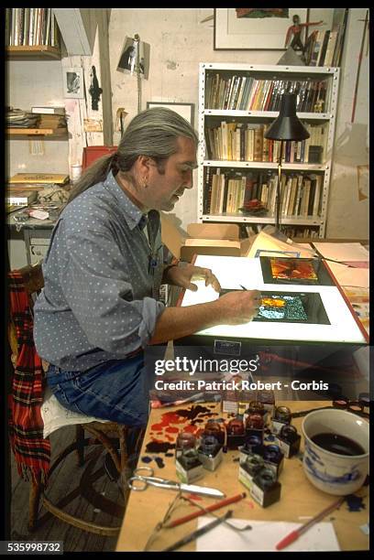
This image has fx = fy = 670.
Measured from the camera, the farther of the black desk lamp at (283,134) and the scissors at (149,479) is the black desk lamp.
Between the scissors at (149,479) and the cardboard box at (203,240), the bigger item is the cardboard box.
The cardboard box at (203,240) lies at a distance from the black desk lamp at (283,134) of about 2 feet.
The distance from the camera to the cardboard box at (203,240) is 9 feet.
